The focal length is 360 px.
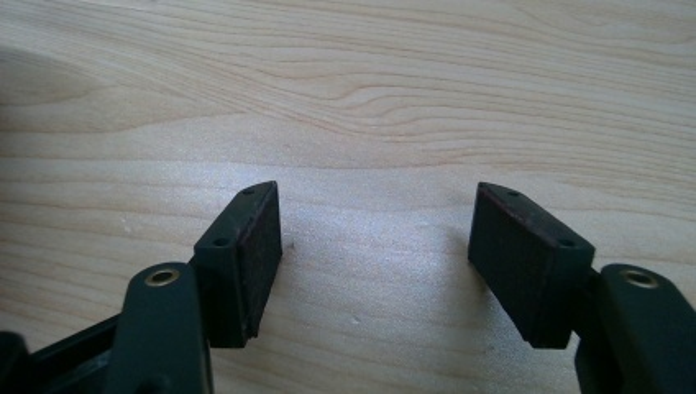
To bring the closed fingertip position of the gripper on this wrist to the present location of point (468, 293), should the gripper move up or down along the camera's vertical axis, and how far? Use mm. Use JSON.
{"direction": "down", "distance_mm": 22}

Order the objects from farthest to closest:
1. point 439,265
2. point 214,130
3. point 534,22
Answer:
point 534,22
point 214,130
point 439,265

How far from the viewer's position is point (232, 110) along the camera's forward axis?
0.136 m

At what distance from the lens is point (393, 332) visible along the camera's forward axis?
98 mm

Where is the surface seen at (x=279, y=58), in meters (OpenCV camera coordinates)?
(-0.028, -0.058, 0.150)

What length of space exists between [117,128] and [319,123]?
0.245ft

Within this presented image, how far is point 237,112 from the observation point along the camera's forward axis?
13.5cm

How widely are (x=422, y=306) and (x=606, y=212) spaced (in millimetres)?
70

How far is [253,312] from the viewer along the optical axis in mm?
72

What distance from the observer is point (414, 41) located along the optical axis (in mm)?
156

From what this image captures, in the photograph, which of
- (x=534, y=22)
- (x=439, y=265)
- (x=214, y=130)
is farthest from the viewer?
(x=534, y=22)

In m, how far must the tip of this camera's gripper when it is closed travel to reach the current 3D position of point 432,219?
0.019

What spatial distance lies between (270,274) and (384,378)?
0.134ft

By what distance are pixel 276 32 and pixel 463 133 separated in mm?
94

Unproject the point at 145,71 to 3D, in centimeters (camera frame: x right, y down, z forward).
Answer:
(-8.3, -5.2, 14.6)

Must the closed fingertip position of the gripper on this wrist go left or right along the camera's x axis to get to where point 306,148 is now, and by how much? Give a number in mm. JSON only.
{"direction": "left", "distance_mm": 24}

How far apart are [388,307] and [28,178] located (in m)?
0.127

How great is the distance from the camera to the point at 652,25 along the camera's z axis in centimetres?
16.0

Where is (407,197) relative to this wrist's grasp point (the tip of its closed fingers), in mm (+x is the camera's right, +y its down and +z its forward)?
(11, -6, 6)

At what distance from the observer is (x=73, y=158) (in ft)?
0.409

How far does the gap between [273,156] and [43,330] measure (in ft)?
0.267

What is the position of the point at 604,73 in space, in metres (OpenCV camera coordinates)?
(0.107, -0.051, 0.147)

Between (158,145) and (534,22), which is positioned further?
(534,22)

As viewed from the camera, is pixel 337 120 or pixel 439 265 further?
pixel 337 120

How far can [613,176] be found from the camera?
0.403ft

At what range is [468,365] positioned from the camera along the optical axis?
0.309 ft

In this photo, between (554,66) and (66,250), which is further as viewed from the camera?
(554,66)
